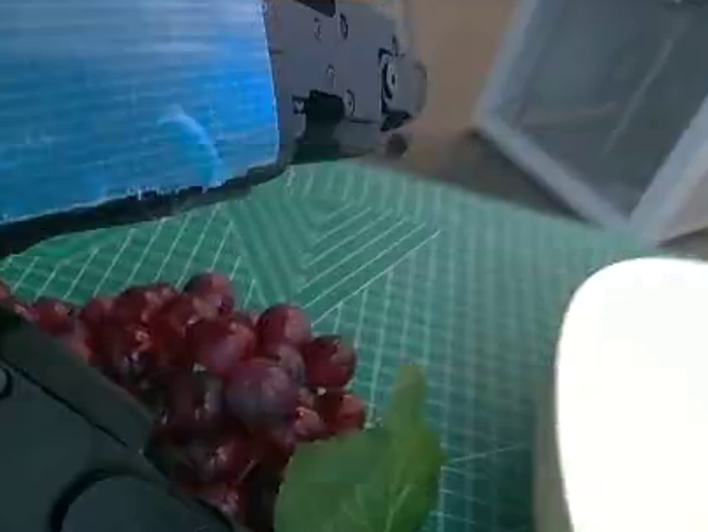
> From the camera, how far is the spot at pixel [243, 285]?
around 295 mm
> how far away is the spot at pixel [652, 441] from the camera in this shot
around 286 mm
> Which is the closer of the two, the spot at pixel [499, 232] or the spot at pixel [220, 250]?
the spot at pixel [220, 250]
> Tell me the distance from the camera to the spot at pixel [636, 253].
around 410 mm
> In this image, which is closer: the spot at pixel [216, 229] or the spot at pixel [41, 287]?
the spot at pixel [41, 287]
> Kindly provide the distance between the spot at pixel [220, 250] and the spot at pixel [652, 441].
around 199 mm
